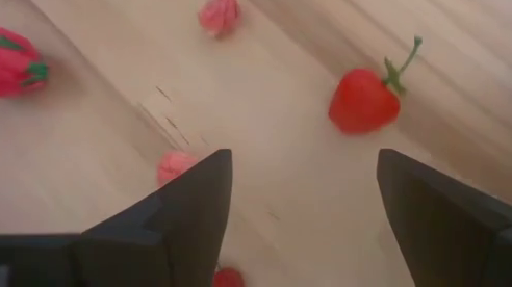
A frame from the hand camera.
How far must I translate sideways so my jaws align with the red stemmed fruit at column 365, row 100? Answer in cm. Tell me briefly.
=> Maybe 4.1 centimeters to the right.
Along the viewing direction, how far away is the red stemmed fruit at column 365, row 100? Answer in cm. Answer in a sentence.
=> It's roughly 20.2 centimeters from the lens.
